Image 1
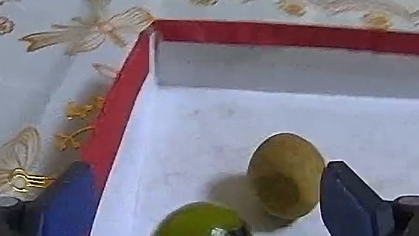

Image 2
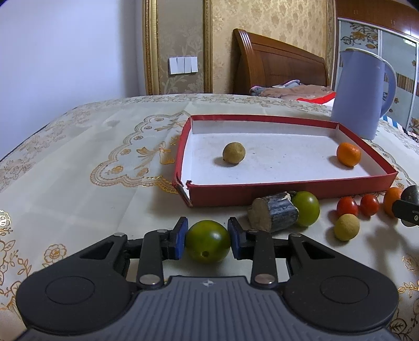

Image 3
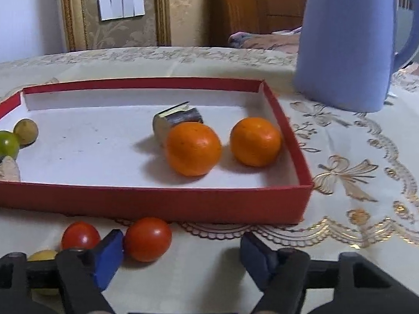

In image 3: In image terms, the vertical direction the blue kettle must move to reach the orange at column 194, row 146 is down.
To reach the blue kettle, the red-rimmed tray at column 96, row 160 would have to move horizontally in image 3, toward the right.
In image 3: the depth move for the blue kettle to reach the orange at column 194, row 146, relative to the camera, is closer
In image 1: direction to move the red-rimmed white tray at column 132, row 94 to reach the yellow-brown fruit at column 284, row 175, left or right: right
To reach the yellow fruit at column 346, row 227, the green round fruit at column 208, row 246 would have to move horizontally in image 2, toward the right.
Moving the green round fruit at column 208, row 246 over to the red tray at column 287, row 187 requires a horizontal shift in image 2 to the right.
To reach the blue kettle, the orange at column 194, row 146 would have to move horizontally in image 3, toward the right.
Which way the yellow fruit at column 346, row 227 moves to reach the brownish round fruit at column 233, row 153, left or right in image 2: left.
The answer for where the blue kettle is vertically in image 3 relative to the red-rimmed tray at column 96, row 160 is up.
